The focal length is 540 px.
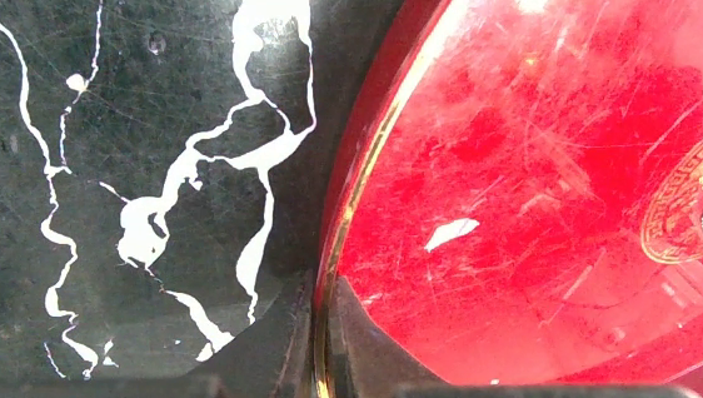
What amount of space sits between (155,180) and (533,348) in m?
0.157

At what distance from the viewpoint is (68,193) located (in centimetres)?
10.9

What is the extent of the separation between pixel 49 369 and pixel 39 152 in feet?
0.223

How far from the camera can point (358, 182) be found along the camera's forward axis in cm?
11.5

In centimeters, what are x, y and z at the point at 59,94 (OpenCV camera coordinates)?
(-5.4, -1.9, 9.7)

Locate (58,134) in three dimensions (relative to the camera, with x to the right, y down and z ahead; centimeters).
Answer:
(-5.6, -1.2, 10.1)

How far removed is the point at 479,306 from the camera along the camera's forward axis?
17.7cm

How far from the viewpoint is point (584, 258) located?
179 millimetres

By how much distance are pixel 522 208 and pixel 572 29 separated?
0.168 ft

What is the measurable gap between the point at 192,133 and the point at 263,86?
1.8cm

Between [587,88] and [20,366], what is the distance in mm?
159

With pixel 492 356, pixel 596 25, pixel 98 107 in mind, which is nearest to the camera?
pixel 98 107

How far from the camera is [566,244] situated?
0.171m

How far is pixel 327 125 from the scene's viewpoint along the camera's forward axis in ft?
0.395

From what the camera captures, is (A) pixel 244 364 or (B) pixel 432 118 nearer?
(A) pixel 244 364

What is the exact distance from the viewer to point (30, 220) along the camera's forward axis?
0.110m

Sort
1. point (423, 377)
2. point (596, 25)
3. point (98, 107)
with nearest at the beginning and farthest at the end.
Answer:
point (423, 377) < point (98, 107) < point (596, 25)

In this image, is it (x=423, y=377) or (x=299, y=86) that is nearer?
(x=423, y=377)

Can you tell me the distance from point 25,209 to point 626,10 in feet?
0.447

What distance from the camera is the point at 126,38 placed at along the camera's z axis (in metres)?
0.095

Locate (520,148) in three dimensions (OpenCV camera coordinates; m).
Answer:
(0.043, -0.013, 0.139)

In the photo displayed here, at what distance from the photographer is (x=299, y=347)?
0.093 m

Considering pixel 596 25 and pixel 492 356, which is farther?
pixel 492 356
